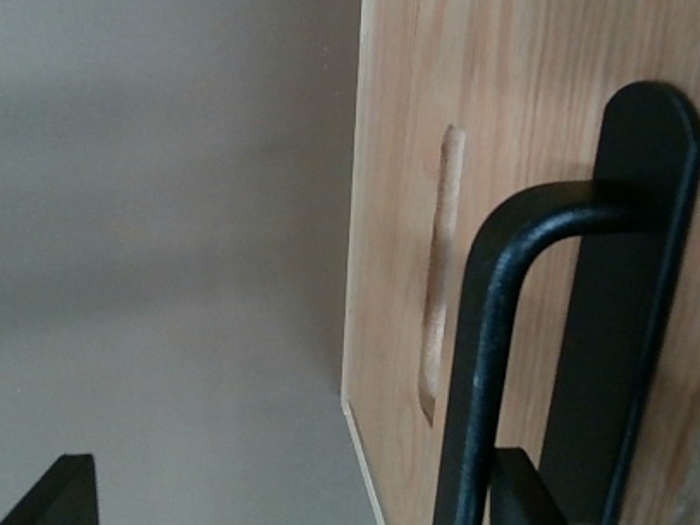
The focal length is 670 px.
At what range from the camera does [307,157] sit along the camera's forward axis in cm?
38.7

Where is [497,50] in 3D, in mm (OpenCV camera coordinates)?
(44, -63, 196)

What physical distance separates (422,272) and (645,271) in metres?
0.155

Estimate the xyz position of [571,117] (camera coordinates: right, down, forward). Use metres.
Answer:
(0.053, -0.035, 0.158)

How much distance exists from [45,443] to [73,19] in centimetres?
26.5

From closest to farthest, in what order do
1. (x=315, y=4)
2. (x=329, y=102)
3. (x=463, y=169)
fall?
(x=463, y=169), (x=315, y=4), (x=329, y=102)

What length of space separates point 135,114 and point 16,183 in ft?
0.247

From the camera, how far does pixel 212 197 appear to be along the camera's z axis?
0.385 meters

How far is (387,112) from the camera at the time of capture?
32.3 centimetres

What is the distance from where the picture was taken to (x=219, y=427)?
0.453 meters

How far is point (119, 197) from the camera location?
1.224 ft

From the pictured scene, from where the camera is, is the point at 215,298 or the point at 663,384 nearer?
the point at 663,384

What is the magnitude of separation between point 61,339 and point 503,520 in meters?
0.334

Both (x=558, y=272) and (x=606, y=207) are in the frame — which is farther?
(x=558, y=272)

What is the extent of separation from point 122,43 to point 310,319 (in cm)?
20.0

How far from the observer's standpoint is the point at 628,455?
144 millimetres

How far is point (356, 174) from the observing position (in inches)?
15.36

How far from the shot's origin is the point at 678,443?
130 millimetres

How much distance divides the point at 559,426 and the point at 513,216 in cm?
6.1

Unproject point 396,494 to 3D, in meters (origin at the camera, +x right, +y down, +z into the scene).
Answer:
(0.023, 0.114, 0.339)

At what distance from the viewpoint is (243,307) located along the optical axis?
419 millimetres

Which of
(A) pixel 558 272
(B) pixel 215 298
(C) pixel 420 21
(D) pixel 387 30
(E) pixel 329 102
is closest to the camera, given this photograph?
(A) pixel 558 272
